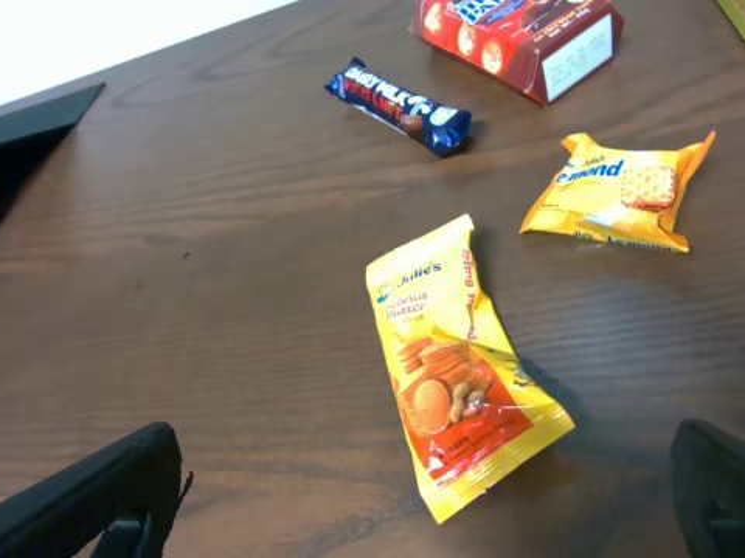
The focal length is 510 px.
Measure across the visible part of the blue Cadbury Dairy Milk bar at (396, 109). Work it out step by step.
Real span ≈ 2.7 cm
Endpoints: (388, 125), (408, 90)
Span in pixels = √((408 - 388)² + (125 - 90)²) = 40 px
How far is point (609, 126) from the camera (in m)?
0.293
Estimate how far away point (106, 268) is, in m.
0.371
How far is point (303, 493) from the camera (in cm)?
22.0
